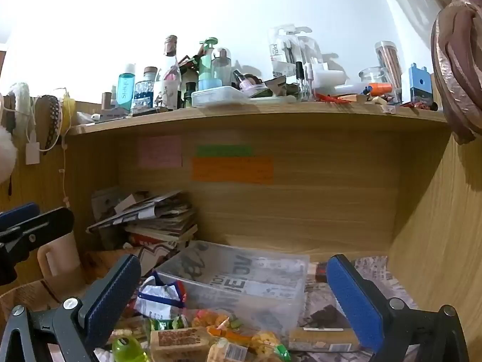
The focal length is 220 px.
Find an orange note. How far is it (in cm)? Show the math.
Position in the image: (256, 170)
Edges: (192, 170), (273, 170)
Size in the image = 273 - 192 = 81 px
Actual size ~ 20.5 cm
Distance from the camera = focal length * actual size / size in the image = 220 * 20.5 / 81 = 55.7 cm
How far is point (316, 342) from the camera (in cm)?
23.5
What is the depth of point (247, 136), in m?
0.505
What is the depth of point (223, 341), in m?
0.217
